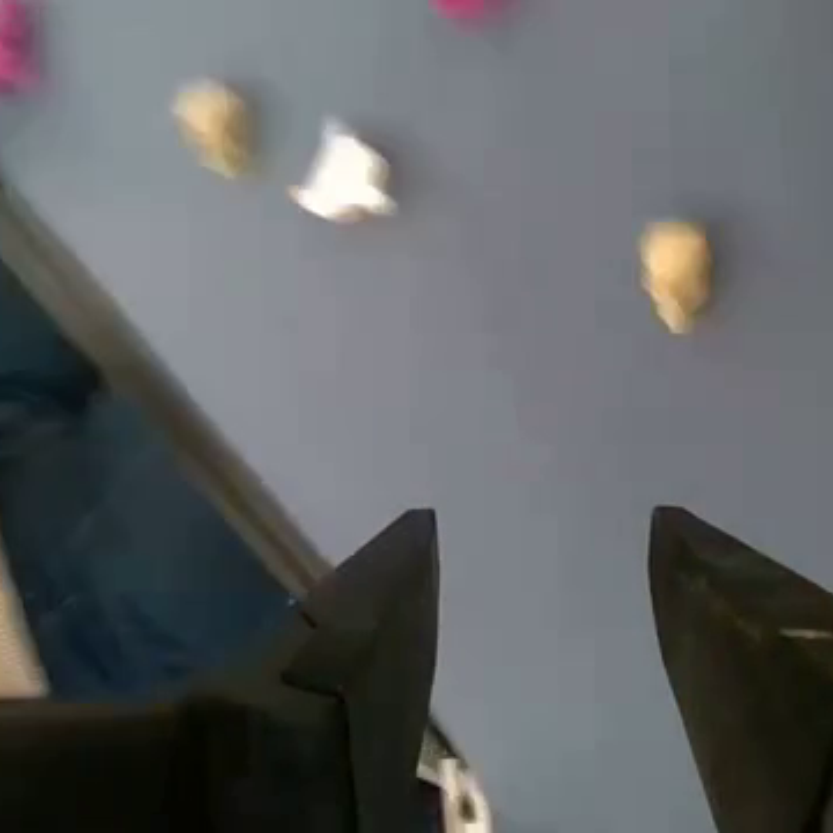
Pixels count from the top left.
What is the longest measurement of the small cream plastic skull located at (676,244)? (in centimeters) 2.6
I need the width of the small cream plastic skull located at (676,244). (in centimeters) 1.6
